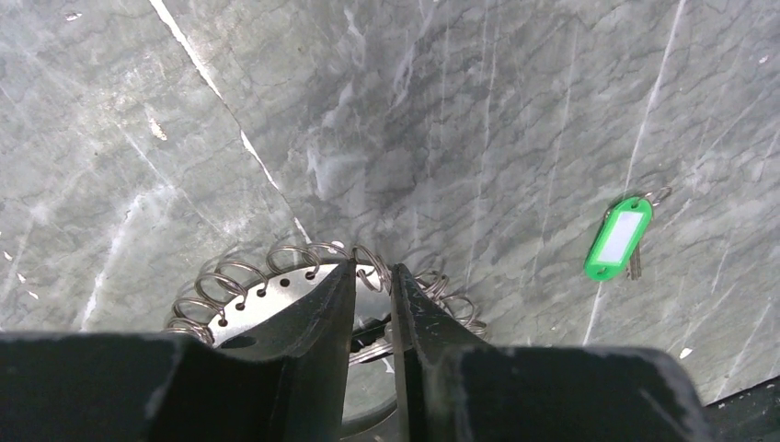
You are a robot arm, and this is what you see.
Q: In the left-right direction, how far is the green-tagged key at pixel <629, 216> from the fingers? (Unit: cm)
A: Right 12.2 centimeters.
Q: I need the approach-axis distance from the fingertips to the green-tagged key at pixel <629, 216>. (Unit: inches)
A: 1.7 inches.
